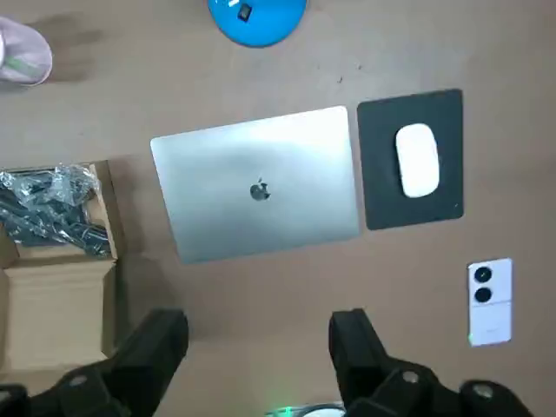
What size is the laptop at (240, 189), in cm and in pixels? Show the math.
True size ≈ 30.7 cm
Endpoints: (165, 202), (353, 171)
Apparent size = √((353 − 165)² + (202 − 171)²) = 191 px
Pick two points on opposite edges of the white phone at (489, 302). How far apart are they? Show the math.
True size ≈ 7.8 cm
Endpoints: (469, 302), (511, 302)
Apparent size = 511 − 469 = 42 px
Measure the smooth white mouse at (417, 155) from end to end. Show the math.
True size ≈ 11.2 cm
Endpoints: (413, 124), (423, 195)
Apparent size = √((423 − 413)² + (195 − 124)²) = 72 px
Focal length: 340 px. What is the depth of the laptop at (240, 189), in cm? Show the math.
Depth = focal length × true size / apparent size = 340 × 30.7 / 191 = 54.6 cm
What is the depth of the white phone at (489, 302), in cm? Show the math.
Depth = focal length × true size / apparent size = 340 × 7.8 / 42 = 63.1 cm
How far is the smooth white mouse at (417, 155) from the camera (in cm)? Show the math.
Depth = focal length × true size / apparent size = 340 × 11.2 / 72 = 52.9 cm
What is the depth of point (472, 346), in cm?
62.3
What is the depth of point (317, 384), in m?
0.641
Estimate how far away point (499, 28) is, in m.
0.487
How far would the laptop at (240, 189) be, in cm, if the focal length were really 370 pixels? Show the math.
Depth = focal length × true size / apparent size = 370 × 30.7 / 191 = 59.5 cm
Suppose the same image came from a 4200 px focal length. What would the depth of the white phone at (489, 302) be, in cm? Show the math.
Depth = focal length × true size / apparent size = 4200 × 7.8 / 42 = 780.0 cm
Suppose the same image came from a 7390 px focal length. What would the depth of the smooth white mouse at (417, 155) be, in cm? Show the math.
Depth = focal length × true size / apparent size = 7390 × 11.2 / 72 = 1149.6 cm
